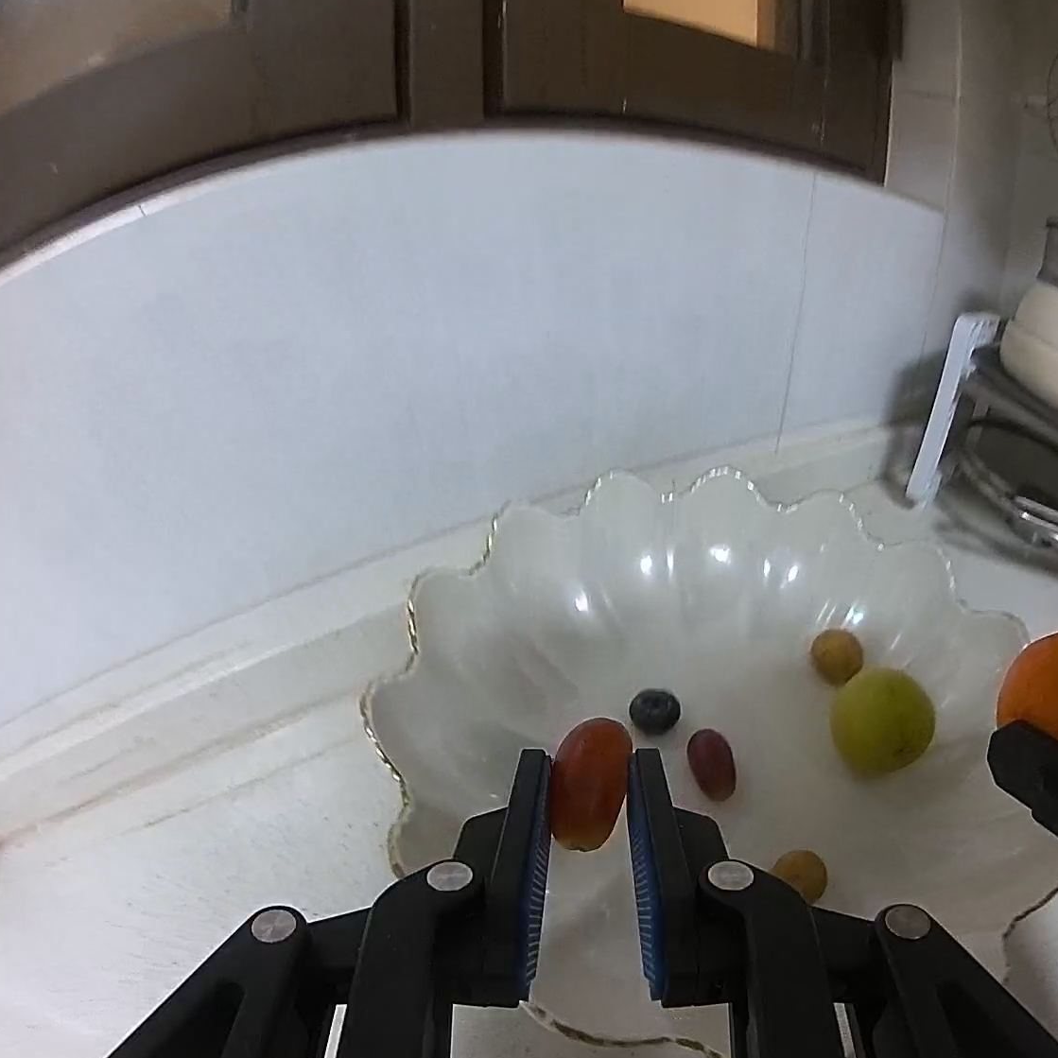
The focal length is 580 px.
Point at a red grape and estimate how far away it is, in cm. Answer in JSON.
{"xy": [712, 761], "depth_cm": 23.3}
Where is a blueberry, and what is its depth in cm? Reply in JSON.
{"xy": [654, 708], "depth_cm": 25.3}
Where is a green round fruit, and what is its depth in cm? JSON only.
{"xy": [879, 719], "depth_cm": 21.7}
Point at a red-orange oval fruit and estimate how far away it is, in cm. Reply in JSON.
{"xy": [592, 795], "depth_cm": 11.2}
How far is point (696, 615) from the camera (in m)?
0.31
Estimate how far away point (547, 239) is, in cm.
21.1
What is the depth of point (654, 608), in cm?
30.4
